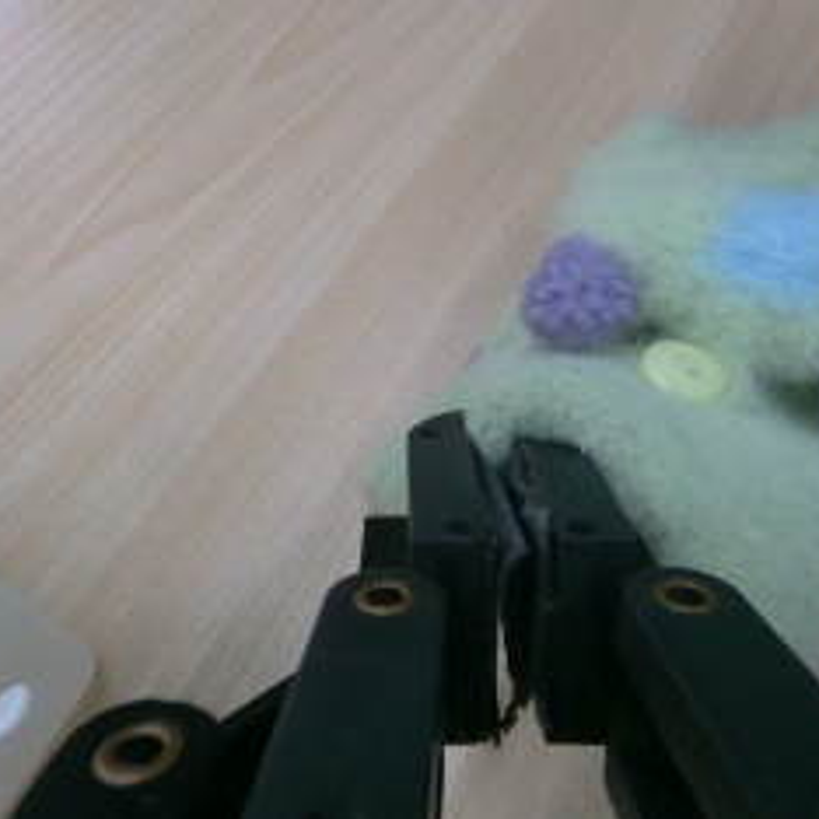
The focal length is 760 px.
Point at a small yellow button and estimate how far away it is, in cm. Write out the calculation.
Location: (684, 365)
Opposite edges: (644, 350), (726, 391)
Span in pixels = √((726 − 644)² + (391 − 350)²) = 92 px
Physical span ≈ 1.1 cm
Distance = focal length × physical span ÷ span in pixels = 760 × 1.1 ÷ 92 = 9.1 cm
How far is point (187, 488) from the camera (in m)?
0.162
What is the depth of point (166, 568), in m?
0.153
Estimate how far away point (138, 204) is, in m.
0.208
